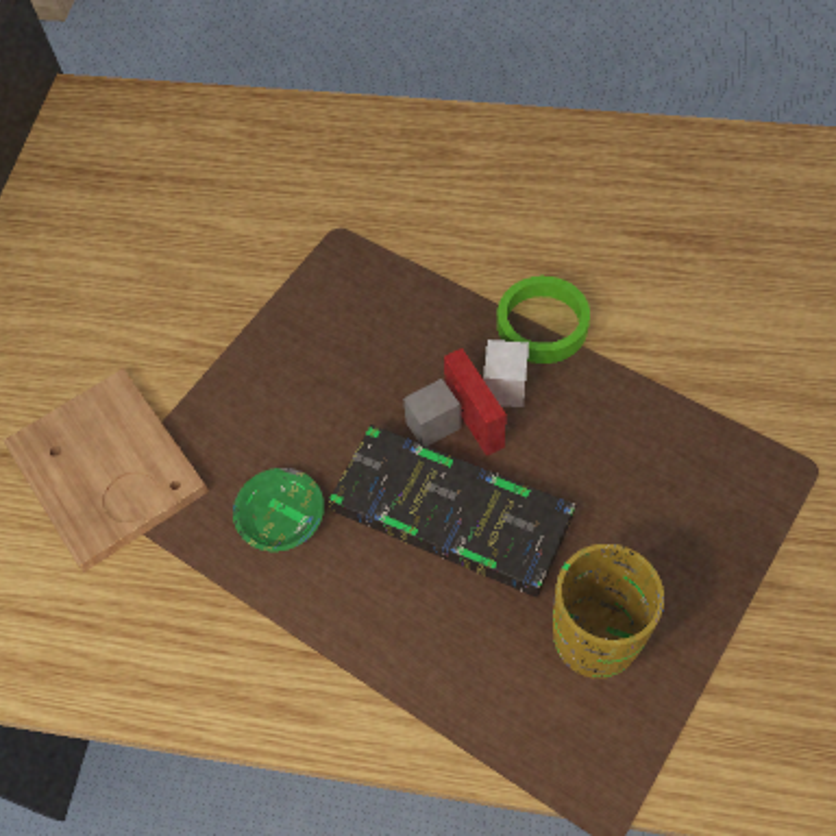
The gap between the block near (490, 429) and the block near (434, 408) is 0.7 cm.
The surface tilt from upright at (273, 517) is 90 deg.
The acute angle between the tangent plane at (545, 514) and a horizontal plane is 0 deg.
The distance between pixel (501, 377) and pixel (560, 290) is 14.7 cm.
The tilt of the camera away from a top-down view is 30 deg.
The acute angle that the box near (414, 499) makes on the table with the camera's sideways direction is 25 deg.
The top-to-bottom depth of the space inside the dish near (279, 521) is 1.3 cm.
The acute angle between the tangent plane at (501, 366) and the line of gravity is 89 deg.
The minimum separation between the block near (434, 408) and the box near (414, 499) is 0.8 cm.
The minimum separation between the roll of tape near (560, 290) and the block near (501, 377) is 1.1 cm.
